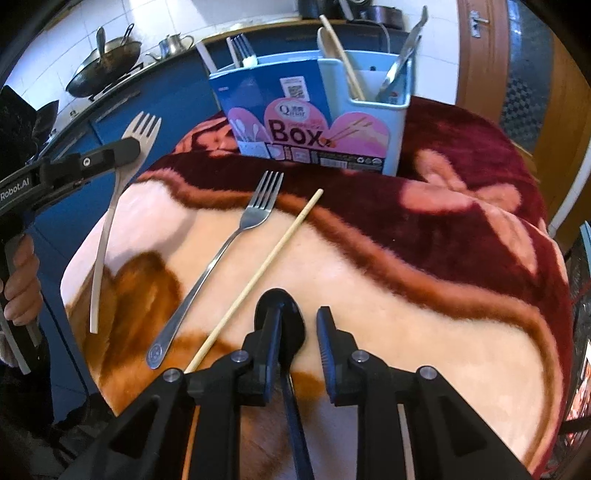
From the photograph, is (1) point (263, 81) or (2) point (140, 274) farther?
(2) point (140, 274)

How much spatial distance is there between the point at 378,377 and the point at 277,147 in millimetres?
217

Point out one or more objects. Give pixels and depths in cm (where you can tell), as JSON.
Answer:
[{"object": "metal fork", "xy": [243, 225], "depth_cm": 17.5}, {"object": "black spoon", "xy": [284, 325]}, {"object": "wooden chopstick", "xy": [265, 266], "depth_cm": 15.0}]

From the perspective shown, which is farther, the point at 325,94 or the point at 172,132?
the point at 172,132

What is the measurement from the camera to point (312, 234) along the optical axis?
0.526 ft

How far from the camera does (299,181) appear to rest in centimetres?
19.8

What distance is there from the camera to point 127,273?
175 mm

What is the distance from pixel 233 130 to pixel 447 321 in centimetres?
26.4

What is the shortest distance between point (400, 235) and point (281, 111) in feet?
0.466

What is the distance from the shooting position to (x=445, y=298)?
11.6 cm

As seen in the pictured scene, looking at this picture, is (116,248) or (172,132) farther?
(172,132)

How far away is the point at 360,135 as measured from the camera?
16.6cm

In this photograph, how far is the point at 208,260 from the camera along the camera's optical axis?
0.538 ft

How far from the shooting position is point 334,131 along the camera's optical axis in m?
0.169

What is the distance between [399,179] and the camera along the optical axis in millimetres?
180

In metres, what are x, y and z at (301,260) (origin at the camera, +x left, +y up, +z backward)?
(-0.004, -0.003, -0.149)

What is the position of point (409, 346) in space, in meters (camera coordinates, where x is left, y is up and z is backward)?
(-0.062, -0.049, -0.106)

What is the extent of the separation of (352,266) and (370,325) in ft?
0.132
